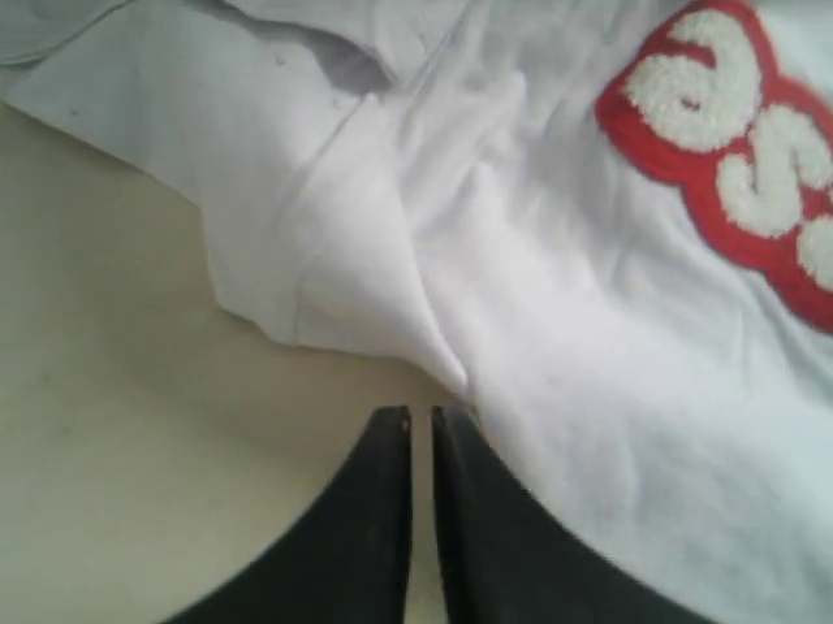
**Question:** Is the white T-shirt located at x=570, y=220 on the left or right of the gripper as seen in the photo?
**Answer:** Right

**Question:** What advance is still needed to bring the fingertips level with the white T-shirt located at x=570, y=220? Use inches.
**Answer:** 3.8 in

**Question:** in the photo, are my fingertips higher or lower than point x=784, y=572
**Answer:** Higher

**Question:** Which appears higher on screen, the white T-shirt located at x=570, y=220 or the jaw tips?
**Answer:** The white T-shirt located at x=570, y=220

